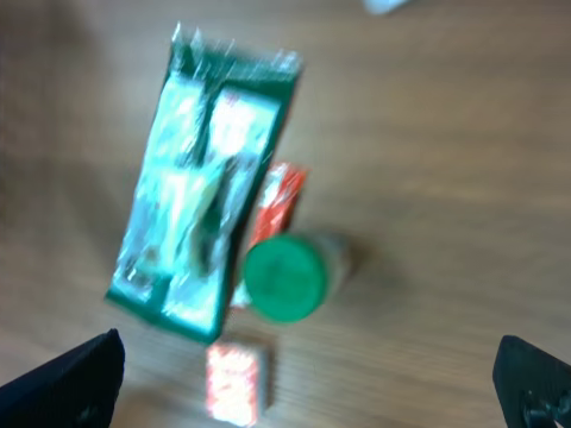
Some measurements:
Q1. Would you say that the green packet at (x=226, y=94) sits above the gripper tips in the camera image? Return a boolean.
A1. true

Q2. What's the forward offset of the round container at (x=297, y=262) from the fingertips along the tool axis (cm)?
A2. roughly 16.5 centimetres

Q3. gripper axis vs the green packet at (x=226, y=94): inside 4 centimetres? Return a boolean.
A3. false

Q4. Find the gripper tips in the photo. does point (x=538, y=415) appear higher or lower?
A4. lower

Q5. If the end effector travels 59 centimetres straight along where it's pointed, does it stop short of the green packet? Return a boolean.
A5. false

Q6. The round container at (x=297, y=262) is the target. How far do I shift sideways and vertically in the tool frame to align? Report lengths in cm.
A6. 0.9 centimetres left; 7.5 centimetres down

